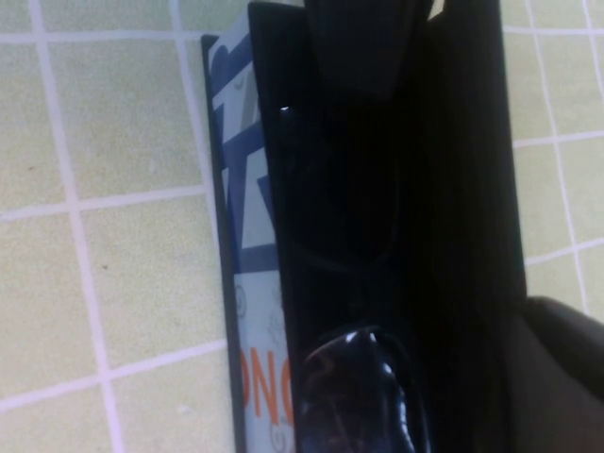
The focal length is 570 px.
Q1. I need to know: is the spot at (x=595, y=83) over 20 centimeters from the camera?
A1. Yes.

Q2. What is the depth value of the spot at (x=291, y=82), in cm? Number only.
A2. 15.5

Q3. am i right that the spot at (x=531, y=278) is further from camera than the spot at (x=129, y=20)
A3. Yes.

